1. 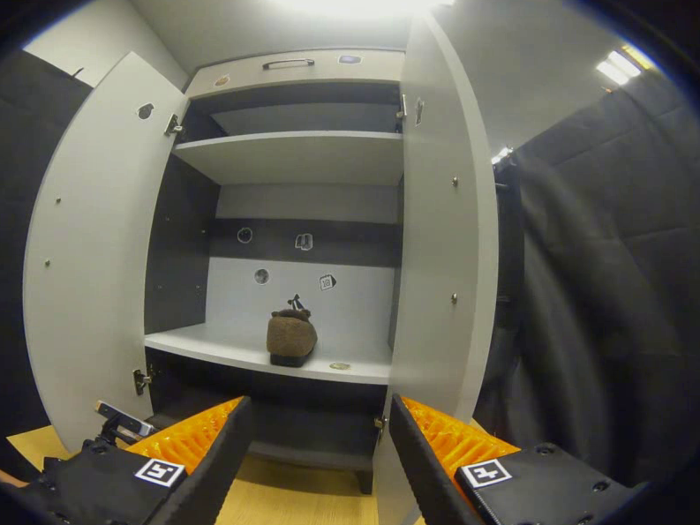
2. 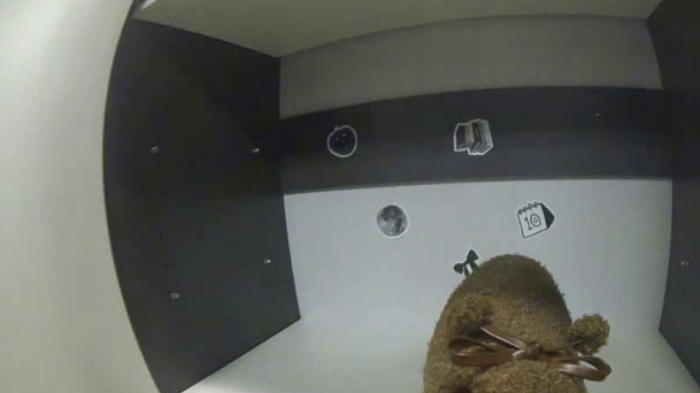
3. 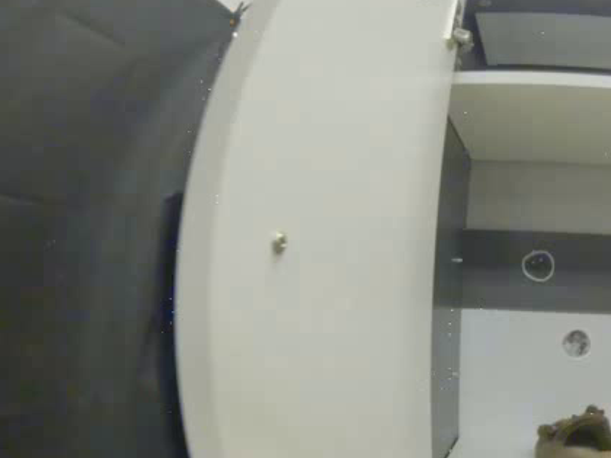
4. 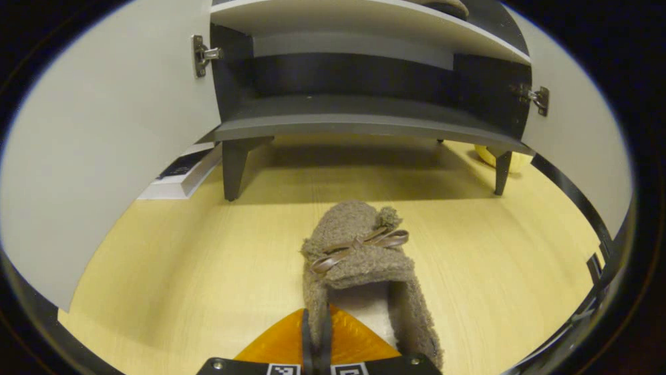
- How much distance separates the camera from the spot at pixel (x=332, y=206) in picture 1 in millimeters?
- around 724 mm
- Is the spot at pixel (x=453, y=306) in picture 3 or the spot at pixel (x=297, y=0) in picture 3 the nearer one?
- the spot at pixel (x=297, y=0) in picture 3
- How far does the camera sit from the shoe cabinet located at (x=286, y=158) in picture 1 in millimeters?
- around 567 mm
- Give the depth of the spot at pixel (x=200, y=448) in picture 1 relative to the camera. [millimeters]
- around 75 mm
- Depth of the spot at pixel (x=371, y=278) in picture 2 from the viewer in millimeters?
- around 470 mm
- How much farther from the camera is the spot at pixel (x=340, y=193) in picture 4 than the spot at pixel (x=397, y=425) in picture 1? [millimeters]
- 183 mm
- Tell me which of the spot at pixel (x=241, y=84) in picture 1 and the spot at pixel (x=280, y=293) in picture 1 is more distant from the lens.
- the spot at pixel (x=280, y=293) in picture 1
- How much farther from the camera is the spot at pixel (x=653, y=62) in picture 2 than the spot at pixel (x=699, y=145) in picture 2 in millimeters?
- around 76 mm
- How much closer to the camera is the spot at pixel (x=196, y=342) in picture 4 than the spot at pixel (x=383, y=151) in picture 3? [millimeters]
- 167 mm
